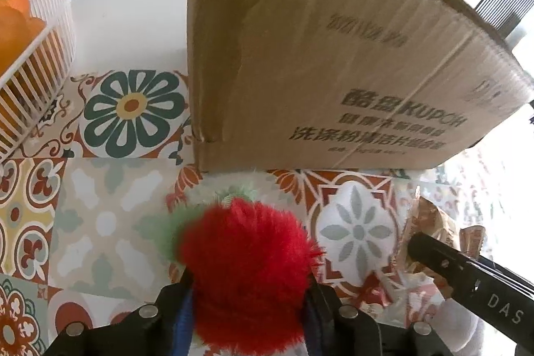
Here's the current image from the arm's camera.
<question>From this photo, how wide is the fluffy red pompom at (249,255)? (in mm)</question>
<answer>49</answer>
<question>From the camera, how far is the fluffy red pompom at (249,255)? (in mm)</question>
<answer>91</answer>
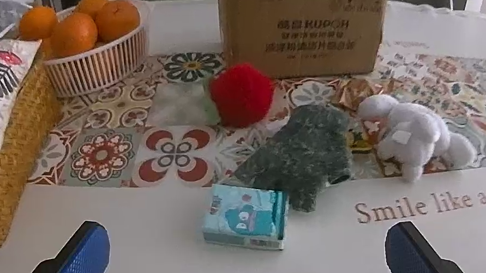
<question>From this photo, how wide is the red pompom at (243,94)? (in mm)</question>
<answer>76</answer>
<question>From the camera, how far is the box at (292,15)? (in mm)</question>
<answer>426</answer>
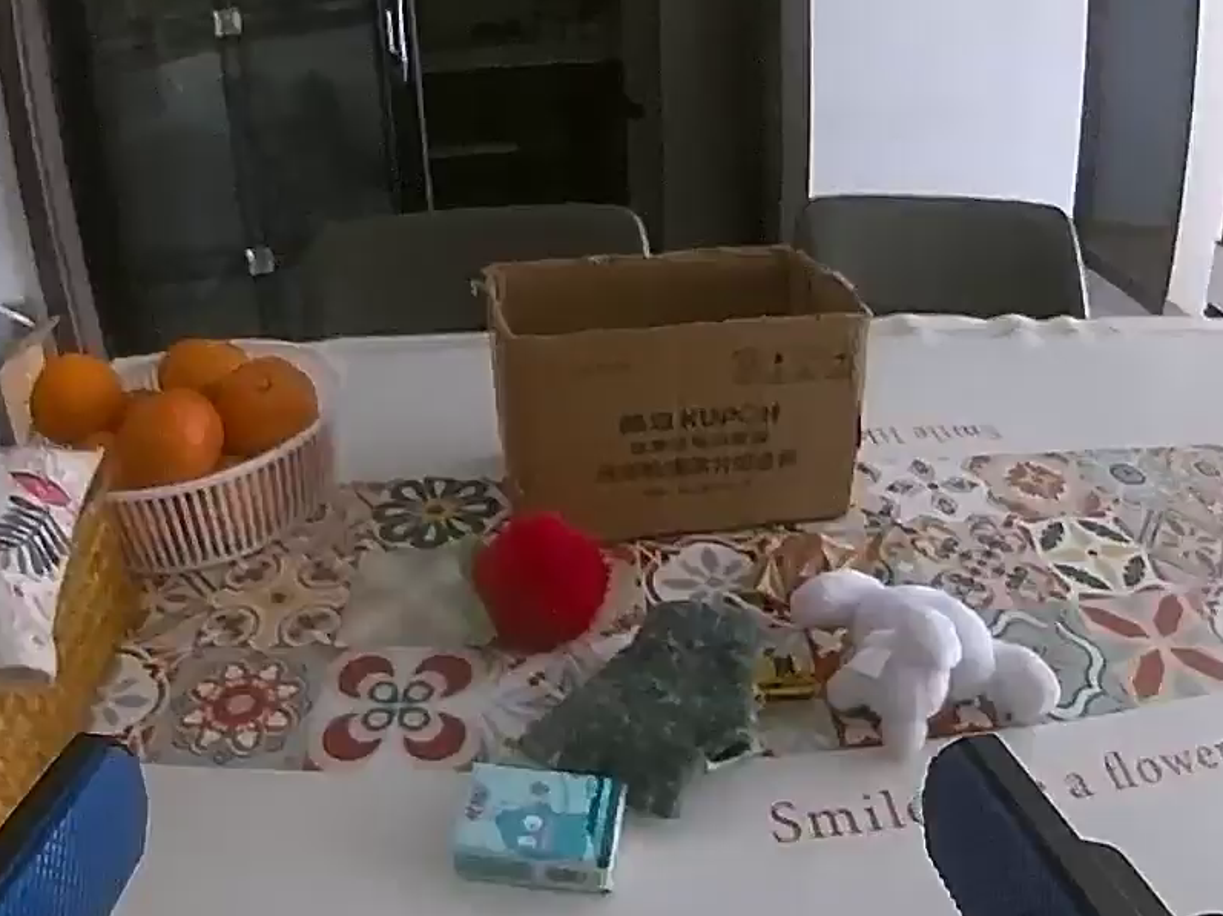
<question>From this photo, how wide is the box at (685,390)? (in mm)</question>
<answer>234</answer>
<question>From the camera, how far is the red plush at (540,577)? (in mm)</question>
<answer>521</answer>
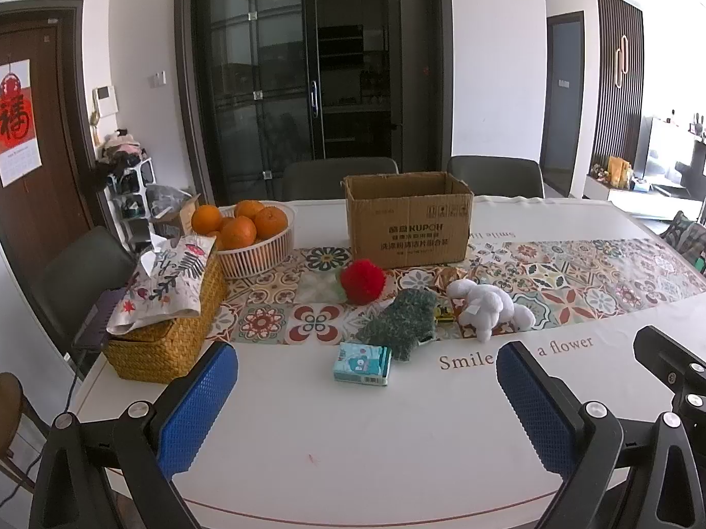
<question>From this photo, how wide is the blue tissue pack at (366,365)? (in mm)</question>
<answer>70</answer>
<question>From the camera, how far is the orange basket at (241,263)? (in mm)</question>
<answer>590</answer>
